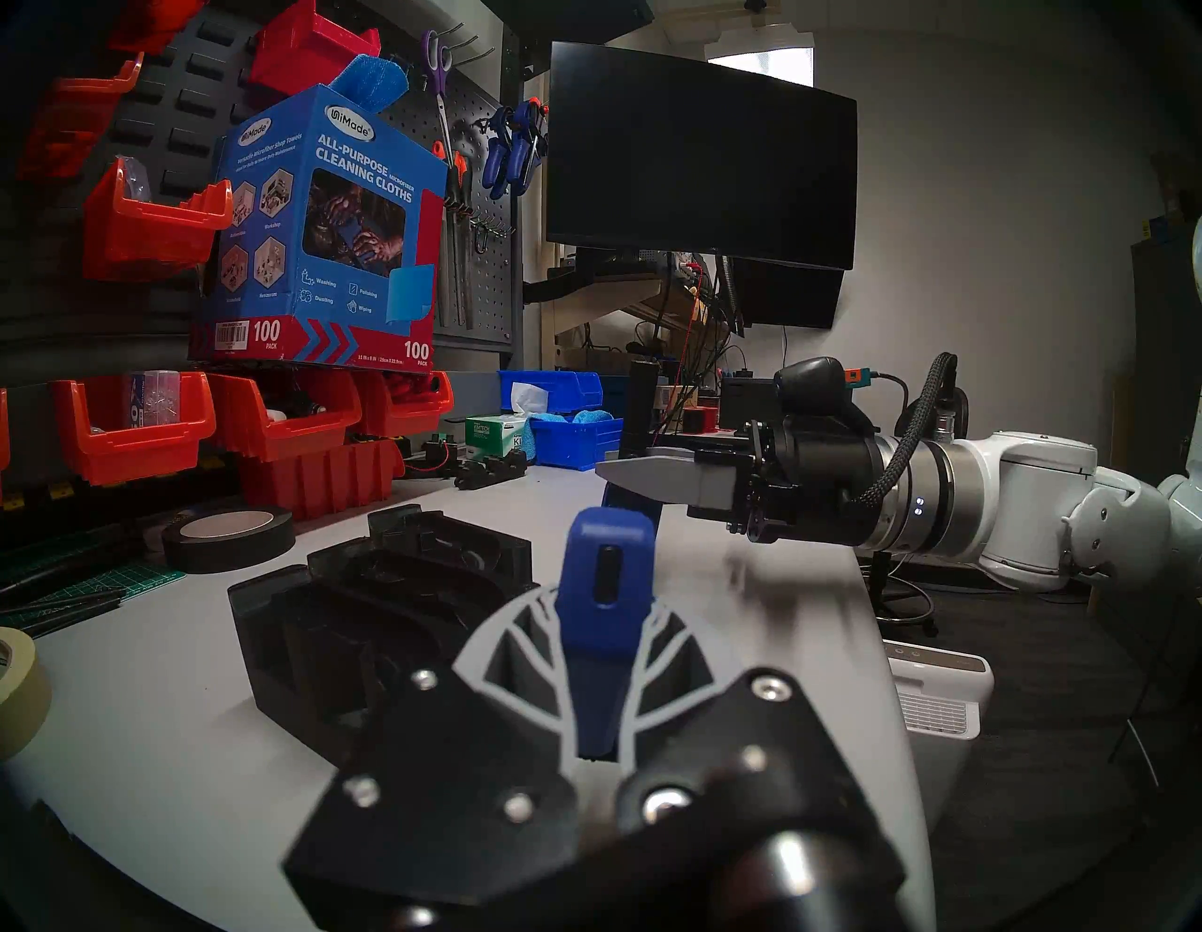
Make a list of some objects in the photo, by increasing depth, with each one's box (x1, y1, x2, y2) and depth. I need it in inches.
black tape roll: [162, 506, 295, 574], 12.5 in
red plastic bin: [209, 369, 362, 462], 14.0 in
red plastic bin: [239, 440, 403, 520], 17.6 in
red plastic bin: [354, 371, 455, 437], 20.0 in
purple scissors: [422, 22, 495, 169], 22.2 in
blue plastic bin: [528, 419, 623, 470], 28.5 in
black monitor: [546, 42, 857, 269], 29.0 in
green cardboard box: [465, 414, 526, 459], 29.4 in
blue plastic bin: [498, 370, 603, 414], 33.8 in
black monitor: [732, 259, 844, 329], 88.3 in

